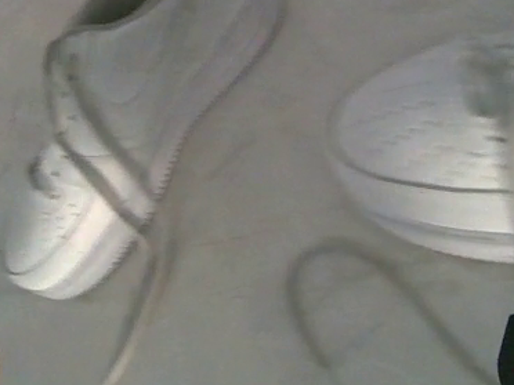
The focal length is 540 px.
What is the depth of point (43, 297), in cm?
41.8
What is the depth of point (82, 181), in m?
0.340
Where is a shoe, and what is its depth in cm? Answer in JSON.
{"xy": [183, 14], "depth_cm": 32.4}
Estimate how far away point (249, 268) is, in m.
0.329
